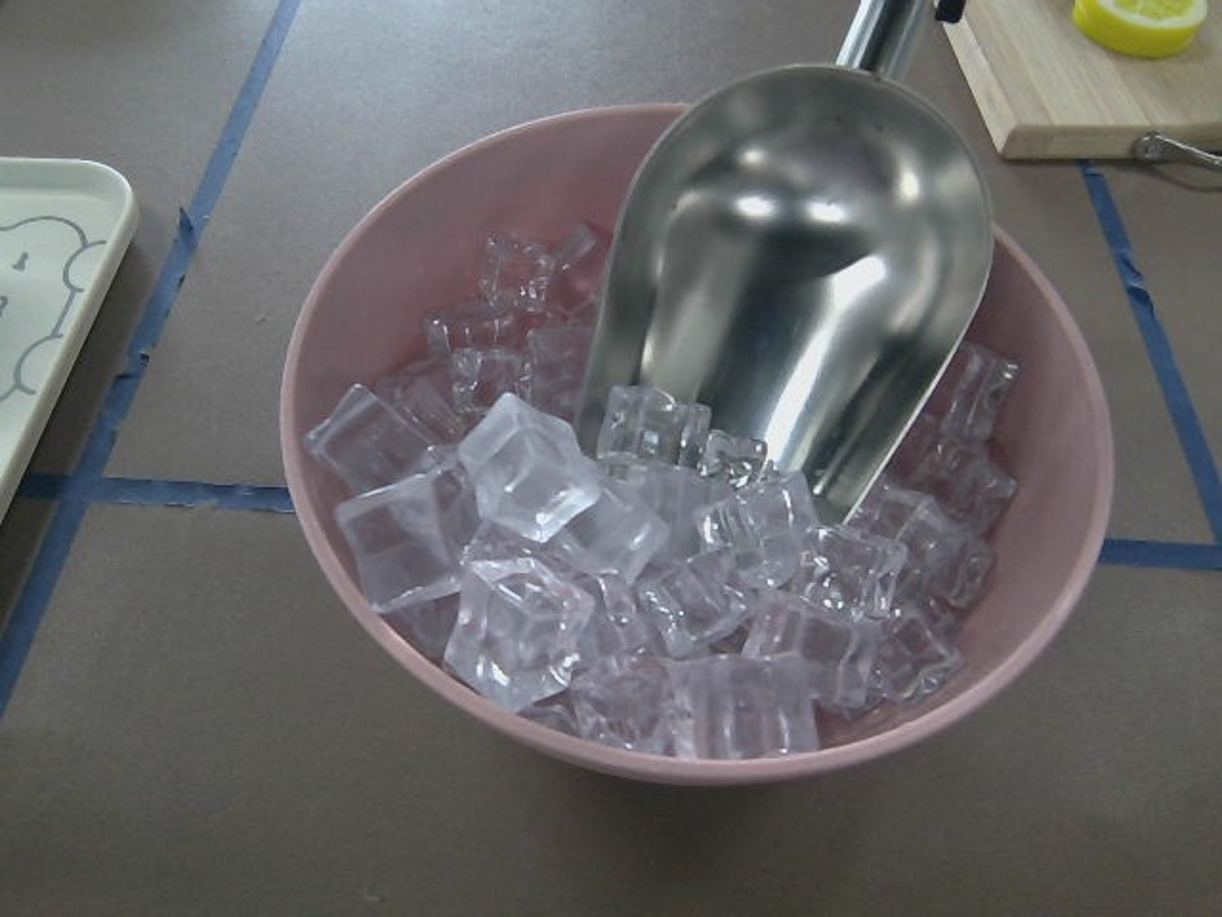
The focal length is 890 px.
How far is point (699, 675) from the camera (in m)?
0.213
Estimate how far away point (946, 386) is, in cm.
25.7
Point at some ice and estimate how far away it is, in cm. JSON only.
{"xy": [573, 554], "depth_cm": 22.5}
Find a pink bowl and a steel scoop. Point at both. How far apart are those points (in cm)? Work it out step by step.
Pink bowl: pixel (382, 287), depth ≈ 26.0 cm
Steel scoop: pixel (802, 287), depth ≈ 24.3 cm
Gap across the image ≈ 11.9 cm
Depth gap = 26.0 - 24.3 = 1.7 cm
Total distance = √(gap across the image² + depth gap²) = √(11.9² + 1.7²) = 12.0 cm
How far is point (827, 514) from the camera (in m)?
0.247
